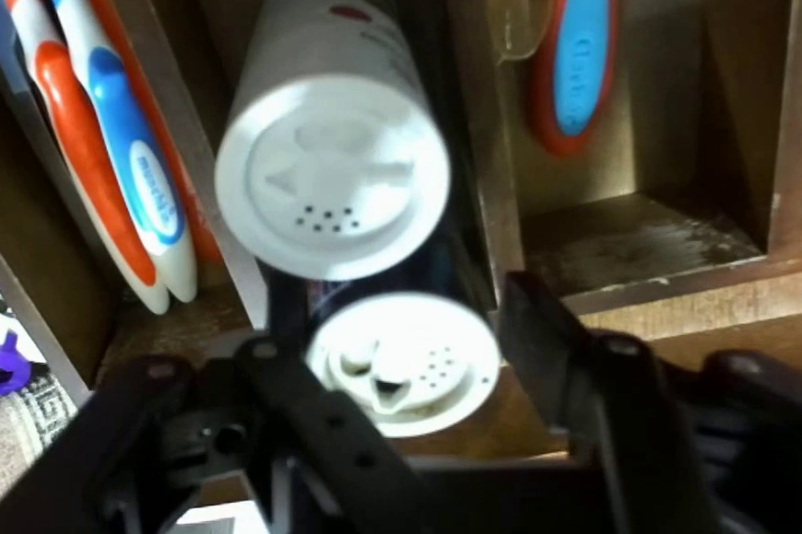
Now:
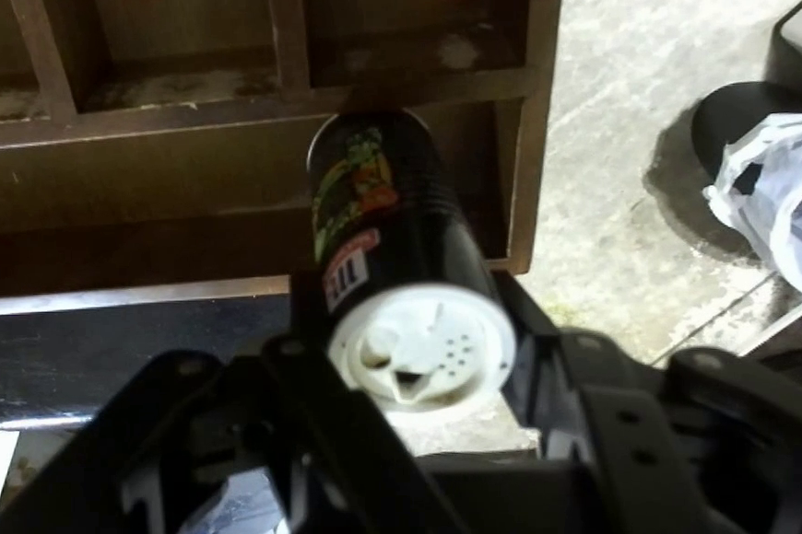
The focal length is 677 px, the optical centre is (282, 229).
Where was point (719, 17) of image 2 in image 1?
out of view
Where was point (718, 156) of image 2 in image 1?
out of view
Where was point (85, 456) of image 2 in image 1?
on the gripper
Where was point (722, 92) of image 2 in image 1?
out of view
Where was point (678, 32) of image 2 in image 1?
out of view
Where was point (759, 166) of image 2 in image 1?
out of view
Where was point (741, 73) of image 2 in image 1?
out of view
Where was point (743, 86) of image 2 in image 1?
out of view
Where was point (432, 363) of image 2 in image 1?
moved
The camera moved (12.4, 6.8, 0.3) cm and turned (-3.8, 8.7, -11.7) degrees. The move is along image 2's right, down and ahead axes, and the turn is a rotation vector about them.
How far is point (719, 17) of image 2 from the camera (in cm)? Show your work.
Match in image 1: out of view, so can't triangulate
Estimated depth ≈ 86.1 cm
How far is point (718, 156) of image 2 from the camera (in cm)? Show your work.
Match in image 1: out of view, so can't triangulate
Estimated depth ≈ 86.2 cm
